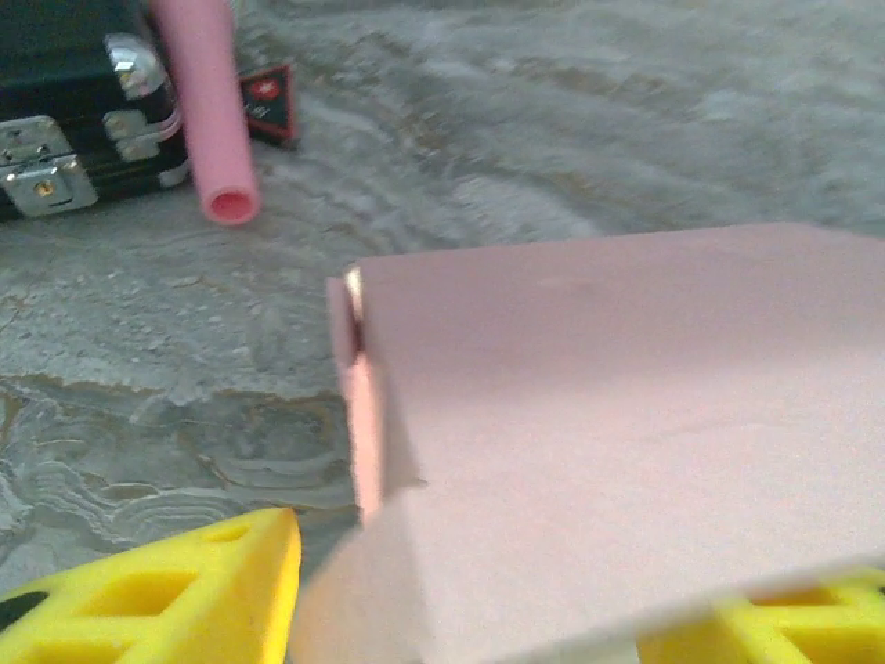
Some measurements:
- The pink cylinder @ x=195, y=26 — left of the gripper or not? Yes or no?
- Yes
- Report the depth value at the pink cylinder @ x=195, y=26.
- 24.5 centimetres
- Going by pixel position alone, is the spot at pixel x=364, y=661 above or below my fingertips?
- Below
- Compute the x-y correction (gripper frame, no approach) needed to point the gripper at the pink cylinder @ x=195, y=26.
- 12.0 centimetres left and 9.2 centimetres up
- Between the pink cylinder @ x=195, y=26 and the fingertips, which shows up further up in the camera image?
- The pink cylinder @ x=195, y=26
